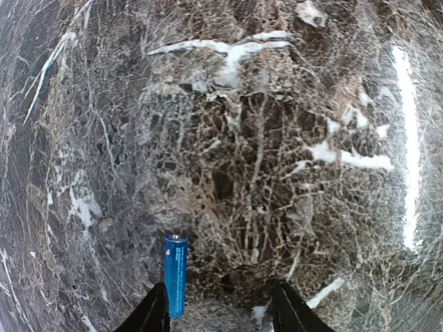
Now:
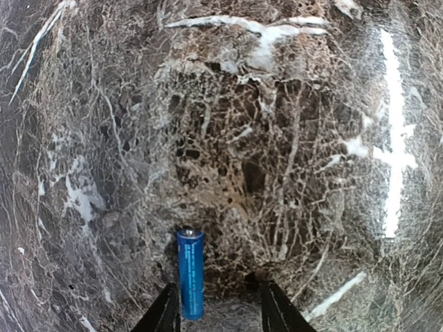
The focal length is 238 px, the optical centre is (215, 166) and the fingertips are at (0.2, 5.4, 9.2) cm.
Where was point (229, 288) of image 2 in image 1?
[207, 289]
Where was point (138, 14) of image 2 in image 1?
[125, 44]
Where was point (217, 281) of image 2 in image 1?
[195, 282]
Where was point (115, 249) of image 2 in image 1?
[109, 251]
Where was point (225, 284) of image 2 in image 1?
[203, 285]
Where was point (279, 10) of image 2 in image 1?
[244, 28]
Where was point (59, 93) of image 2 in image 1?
[63, 116]
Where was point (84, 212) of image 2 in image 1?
[85, 219]
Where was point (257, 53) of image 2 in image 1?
[223, 72]
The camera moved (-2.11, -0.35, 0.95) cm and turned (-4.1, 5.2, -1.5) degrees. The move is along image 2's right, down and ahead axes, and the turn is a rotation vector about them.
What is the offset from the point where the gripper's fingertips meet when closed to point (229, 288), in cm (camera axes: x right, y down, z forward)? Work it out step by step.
In image 1: (207, 289)
Lens distortion: large, but it has little effect on this depth
With the camera's turn undone = (207, 289) rotated by (4.1, -5.2, 1.5) degrees = (183, 268)
Disparity in x = 183 - 229 = -46 px
Pixels from centre = 183 - 215 = -32 px
Depth = (focal length * move right - pixels from centre * move ahead) / disparity = (238 * (-2.11) - (-32) * 0.95) / (-46) = (-502.18 - (-30.4)) / (-46) = -471.78 / (-46) = 10.3 cm
Right of the camera ≈ 0.7 cm
Down from the camera ≈ 5.8 cm
Offset = (right, down, depth) - fingertips = (0.7, 5.8, 10.3) - (0.2, 5.4, 9.2) = (0.5, 0.4, 1.1) cm
If I closed now, would that point be between the fingertips? maybe
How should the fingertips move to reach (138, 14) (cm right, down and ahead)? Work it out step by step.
In image 1: (125, 44)
Lens distortion: large, but it has little effect on this depth
With the camera's turn undone = (125, 44) rotated by (4.1, -5.2, 1.5) degrees = (99, 13)
Disparity in x = 99 - 138 = -39 px
Pixels from centre = 99 - 215 = -116 px
Depth = (focal length * move right - pixels from centre * move ahead) / disparity = (238 * (-2.11) - (-116) * 0.95) / (-39) = (-502.18 - (-110.2)) / (-39) = -391.98 / (-39) = 10.1 cm
Right of the camera ≈ -4.0 cm
Down from the camera ≈ -7.9 cm
Offset = (right, down, depth) - fingertips = (-4.0, -7.9, 10.1) - (0.2, 5.4, 9.2) = (-4.2, -13.3, 0.9) cm
If I closed now, would that point be between the fingertips? no
